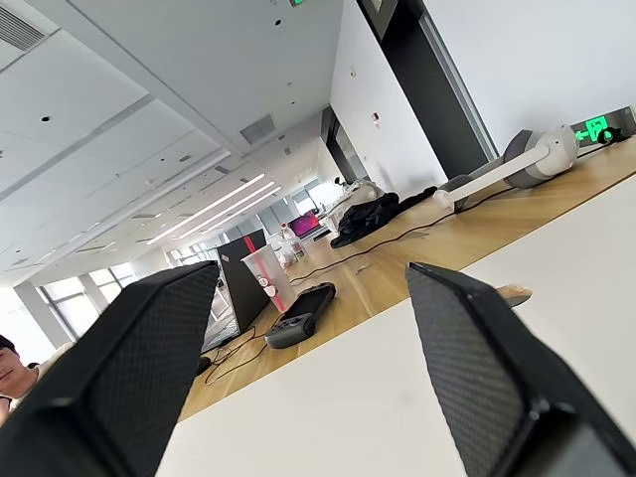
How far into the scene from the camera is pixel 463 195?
2.269 ft

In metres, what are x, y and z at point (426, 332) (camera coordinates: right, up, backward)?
(0.031, -0.022, -0.085)

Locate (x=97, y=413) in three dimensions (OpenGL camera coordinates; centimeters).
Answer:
(-3.7, -2.7, -5.0)

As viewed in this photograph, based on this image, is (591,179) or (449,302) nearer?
(449,302)

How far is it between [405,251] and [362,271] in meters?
0.119

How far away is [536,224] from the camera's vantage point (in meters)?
0.465

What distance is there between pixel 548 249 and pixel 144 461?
0.446 metres

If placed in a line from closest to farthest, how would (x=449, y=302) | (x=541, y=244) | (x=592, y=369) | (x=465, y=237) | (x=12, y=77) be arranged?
(x=449, y=302), (x=592, y=369), (x=541, y=244), (x=465, y=237), (x=12, y=77)

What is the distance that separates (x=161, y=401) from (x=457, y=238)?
0.620 metres

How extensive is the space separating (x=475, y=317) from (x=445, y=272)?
22 mm

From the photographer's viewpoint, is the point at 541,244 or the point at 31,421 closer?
the point at 31,421

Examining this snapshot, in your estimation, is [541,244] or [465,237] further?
[465,237]

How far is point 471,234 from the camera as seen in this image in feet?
1.913

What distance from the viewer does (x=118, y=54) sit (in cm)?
203.9

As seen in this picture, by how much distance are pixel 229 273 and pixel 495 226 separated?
598 millimetres

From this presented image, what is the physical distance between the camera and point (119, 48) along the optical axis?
2.001 m

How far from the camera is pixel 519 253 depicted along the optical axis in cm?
40.1

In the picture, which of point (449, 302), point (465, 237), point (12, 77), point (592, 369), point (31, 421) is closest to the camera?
point (31, 421)

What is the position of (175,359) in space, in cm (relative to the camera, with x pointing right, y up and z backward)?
(-3.4, -2.5, -7.1)

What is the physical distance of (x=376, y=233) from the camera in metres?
1.122

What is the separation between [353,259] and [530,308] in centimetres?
63.8

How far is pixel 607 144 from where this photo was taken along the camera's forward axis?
0.609 m

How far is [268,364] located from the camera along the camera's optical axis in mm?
547
